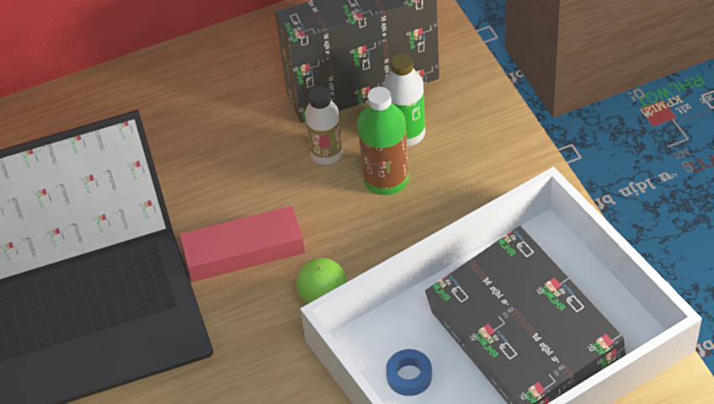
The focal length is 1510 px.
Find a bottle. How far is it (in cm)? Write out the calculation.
Pixel: (323, 127)
Opposite edges: (307, 127), (338, 123)
Apparent size = sqrt((338 - 307)^2 + (127 - 123)^2) = 31 px
True size ≈ 4.3 cm
Depth = focal length * true size / apparent size = 1510 * 4.3 / 31 = 209.5 cm
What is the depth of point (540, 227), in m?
2.06
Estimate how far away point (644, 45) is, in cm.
324.3
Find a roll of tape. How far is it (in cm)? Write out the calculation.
Pixel: (411, 384)
Opposite edges: (408, 349), (408, 396)
Apparent size = 396 - 349 = 47 px
True size ≈ 6.1 cm
Depth = focal length * true size / apparent size = 1510 * 6.1 / 47 = 196.0 cm
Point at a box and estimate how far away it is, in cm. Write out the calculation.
Pixel: (353, 46)
Opposite edges: (282, 65), (437, 42)
Apparent size = sqrt((437 - 282)^2 + (65 - 42)^2) = 157 px
True size ≈ 22.6 cm
Depth = focal length * true size / apparent size = 1510 * 22.6 / 157 = 217.4 cm
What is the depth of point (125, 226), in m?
2.06
